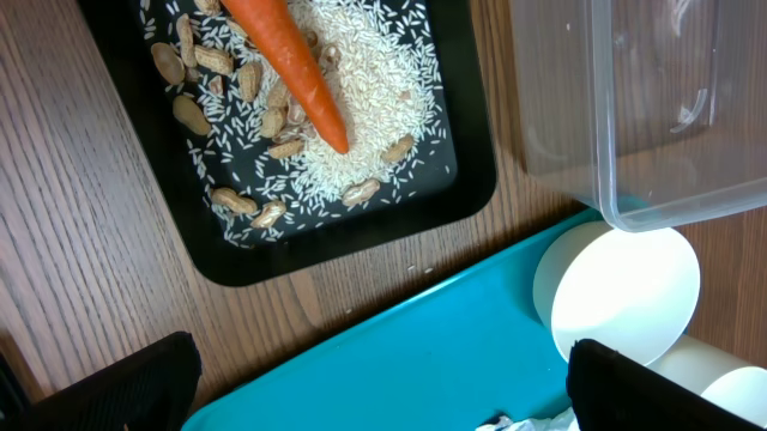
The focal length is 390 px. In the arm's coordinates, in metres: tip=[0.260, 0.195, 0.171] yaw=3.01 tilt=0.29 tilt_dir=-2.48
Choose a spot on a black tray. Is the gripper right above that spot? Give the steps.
Black tray: pixel (235, 267)
Going straight down, the gripper lands at: (330, 201)
Gap right in the picture ≈ -0.061 m
Gap up in the picture ≈ -0.036 m
Picture right, in the arm's axes = (cos(yaw), sin(yaw)) = (cos(3.01), sin(3.01)) = (-0.991, 0.131)
Picture up, in the arm's axes = (-sin(yaw), cos(yaw)) = (-0.131, -0.991)
Move = gap right × picture right + gap up × picture up = -0.061 × (-0.991, 0.131) + (-0.036) × (-0.131, -0.991) = (0.065, 0.028) m
Target = tip + move = (0.260, 0.195) + (0.065, 0.028) = (0.325, 0.223) m
Distance to move = √(0.065² + 0.028²) = 0.071 m
Lined up (within 0.02 m)? 0.071 ≥ 0.02, so no
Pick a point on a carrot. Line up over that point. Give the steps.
Carrot: pixel (285, 42)
Going straight down, the gripper lands at: (330, 201)
Gap right in the picture ≈ -0.024 m
Gap up in the picture ≈ 0.094 m
Picture right, in the arm's axes = (cos(yaw), sin(yaw)) = (cos(3.01), sin(3.01)) = (-0.991, 0.131)
Picture up, in the arm's axes = (-sin(yaw), cos(yaw)) = (-0.131, -0.991)
Move = gap right × picture right + gap up × picture up = -0.024 × (-0.991, 0.131) + 0.094 × (-0.131, -0.991) = (0.011, -0.096) m
Target = tip + move = (0.260, 0.195) + (0.011, -0.096) = (0.271, 0.099) m
Distance to move = √(0.011² + (-0.096)²) = 0.097 m
Lined up before moving (within 0.02 m)? 0.097 ≥ 0.02, so no
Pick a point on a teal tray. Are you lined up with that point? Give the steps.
Teal tray: pixel (451, 360)
Going straight down, the gripper lands at: (330, 201)
Gap right in the picture ≈ 0.094 m
Gap up in the picture ≈ -0.135 m
Picture right, in the arm's axes = (cos(yaw), sin(yaw)) = (cos(3.01), sin(3.01)) = (-0.991, 0.131)
Picture up, in the arm's axes = (-sin(yaw), cos(yaw)) = (-0.131, -0.991)
Move = gap right × picture right + gap up × picture up = 0.094 × (-0.991, 0.131) + (-0.135) × (-0.131, -0.991) = (-0.075, 0.146) m
Target = tip + move = (0.260, 0.195) + (-0.075, 0.146) = (0.185, 0.341) m
Distance to move = √((-0.075)² + 0.146²) = 0.164 m
Lined up (within 0.02 m)? 0.164 ≥ 0.02, so no
